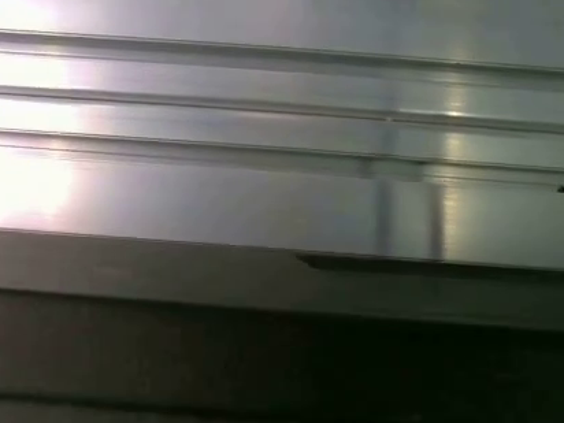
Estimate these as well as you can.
Does the point at 327,88 sit beyond the 13 cm mark from the camera? Write 1 for yes and 0 for no.
Answer:
1
In this picture, how far from the camera is the point at 256,132 (centimetres)?
Answer:
Looks like 22.4 cm.
Would you say the point at 338,49 sits under 10 cm away from the camera? Write 1 for yes and 0 for no.
Answer:
0
Camera-to-point at 318,89 range (centimetres)?
Answer:
It's 22.4 cm away.
